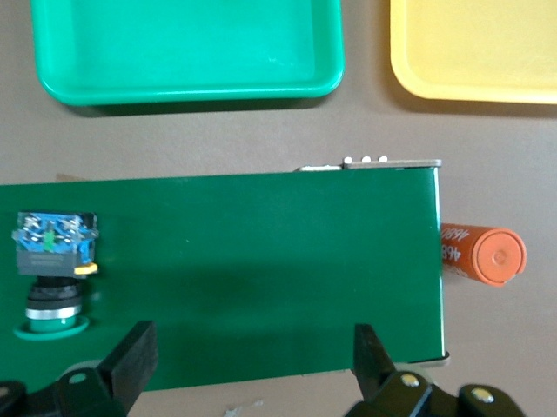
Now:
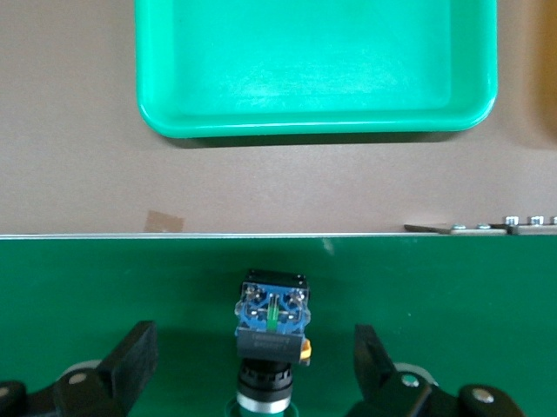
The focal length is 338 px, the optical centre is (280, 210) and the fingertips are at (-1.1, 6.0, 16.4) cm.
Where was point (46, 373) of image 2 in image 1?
out of view
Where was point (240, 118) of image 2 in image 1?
[136, 89]
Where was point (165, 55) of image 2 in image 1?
[64, 33]
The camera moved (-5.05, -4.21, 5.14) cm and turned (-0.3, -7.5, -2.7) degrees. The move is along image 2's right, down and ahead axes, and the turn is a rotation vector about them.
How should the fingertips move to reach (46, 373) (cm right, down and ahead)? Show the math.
In image 1: out of view, so can't triangulate
Depth by eye ~ 19.1 cm
Right of the camera ~ -13.4 cm
Down from the camera ~ 9.4 cm
From the fingertips = (right, down, depth) - fingertips = (-13.4, 9.4, 19.1) - (-1.1, 6.0, 16.4) = (-12.3, 3.4, 2.7) cm
Would the fingertips close on that exact spot? no
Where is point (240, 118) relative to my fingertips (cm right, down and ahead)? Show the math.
In image 1: (136, 89)
Lens distortion: small
Without the rotation = (136, 89) rotated by (0.3, 7.5, 2.7) degrees = (191, 87)
Parallax in x = 191 - 240 = -49 px
Pixels from centre = 191 - 280 = -89 px
Depth = (focal length * move right - pixels from centre * move ahead) / parallax = (338 * (-5.05) - (-89) * 5.14) / (-49) = (-1706.9 - (-457.46)) / (-49) = -1249.44 / (-49) = 25.5 cm
Right of the camera = (x - centre x) * depth / focal length = (240 - 280) * 25.5 / 338 = -3.0 cm
Down from the camera = (y - centre y) * depth / focal length = (118 - 210) * 25.5 / 338 = -6.9 cm
From the fingertips = (right, down, depth) - fingertips = (-3.0, -6.9, 25.5) - (-1.1, 6.0, 16.4) = (-1.9, -12.9, 9.1) cm
Would the fingertips close on that exact spot? no
